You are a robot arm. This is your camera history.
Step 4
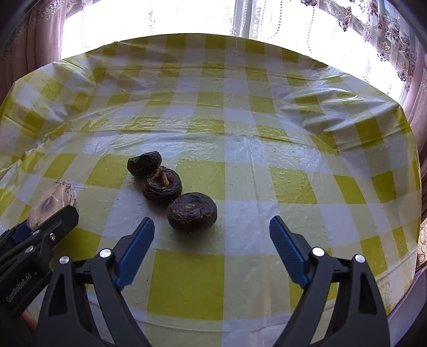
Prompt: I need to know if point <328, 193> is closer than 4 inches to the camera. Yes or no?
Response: no

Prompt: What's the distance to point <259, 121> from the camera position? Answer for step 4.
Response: approximately 11.4 inches

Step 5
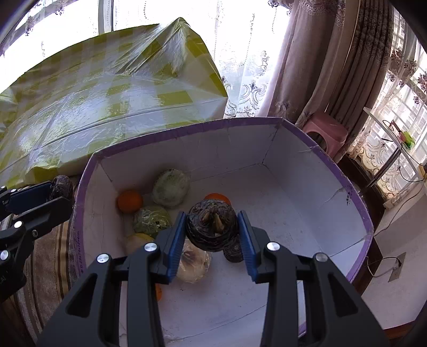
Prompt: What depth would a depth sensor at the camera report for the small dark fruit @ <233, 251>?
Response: approximately 7.9 inches

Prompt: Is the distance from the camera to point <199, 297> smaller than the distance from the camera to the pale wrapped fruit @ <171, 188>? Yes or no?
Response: yes

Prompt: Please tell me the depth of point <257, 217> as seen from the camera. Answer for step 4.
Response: approximately 5.9 inches

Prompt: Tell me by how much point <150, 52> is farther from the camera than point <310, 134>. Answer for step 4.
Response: approximately 2.8 inches

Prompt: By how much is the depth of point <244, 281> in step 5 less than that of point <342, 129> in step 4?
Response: 2.0 inches

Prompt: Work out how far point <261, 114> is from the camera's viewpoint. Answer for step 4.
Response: approximately 12.2 inches

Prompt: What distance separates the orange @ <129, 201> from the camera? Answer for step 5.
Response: approximately 8.9 inches

